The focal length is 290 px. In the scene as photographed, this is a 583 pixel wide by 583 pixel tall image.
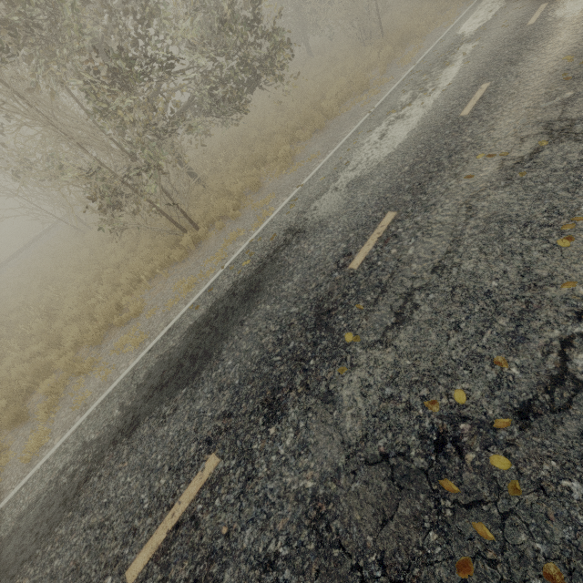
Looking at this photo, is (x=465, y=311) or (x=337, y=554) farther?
(x=465, y=311)

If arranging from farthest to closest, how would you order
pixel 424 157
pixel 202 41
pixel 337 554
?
pixel 202 41 > pixel 424 157 > pixel 337 554

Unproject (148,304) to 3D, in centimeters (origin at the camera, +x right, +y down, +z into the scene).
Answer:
(-409, 38, 836)

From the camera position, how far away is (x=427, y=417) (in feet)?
9.98

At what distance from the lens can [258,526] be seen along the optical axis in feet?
10.0

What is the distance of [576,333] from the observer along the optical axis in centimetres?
296

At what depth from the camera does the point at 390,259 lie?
15.6 ft

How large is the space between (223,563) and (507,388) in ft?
11.1

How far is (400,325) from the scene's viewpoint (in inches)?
152

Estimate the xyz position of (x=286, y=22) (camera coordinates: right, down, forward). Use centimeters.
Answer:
(-40, -2153, 2331)

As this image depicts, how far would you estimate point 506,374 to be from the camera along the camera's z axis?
2988 millimetres

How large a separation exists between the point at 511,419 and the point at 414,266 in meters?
2.32

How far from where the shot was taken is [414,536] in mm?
2500

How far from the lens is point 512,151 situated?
5.15 m

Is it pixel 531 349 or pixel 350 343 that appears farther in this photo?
pixel 350 343

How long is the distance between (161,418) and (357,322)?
3.52 metres

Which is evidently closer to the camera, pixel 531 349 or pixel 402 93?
pixel 531 349

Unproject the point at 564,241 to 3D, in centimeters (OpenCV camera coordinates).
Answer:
(340, -62, 364)

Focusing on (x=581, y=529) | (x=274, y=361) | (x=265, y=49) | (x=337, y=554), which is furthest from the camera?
(x=265, y=49)

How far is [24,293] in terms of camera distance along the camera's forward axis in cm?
1558

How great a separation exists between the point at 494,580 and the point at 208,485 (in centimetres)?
293

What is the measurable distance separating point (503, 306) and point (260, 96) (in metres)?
24.5

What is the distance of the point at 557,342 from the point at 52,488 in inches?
297
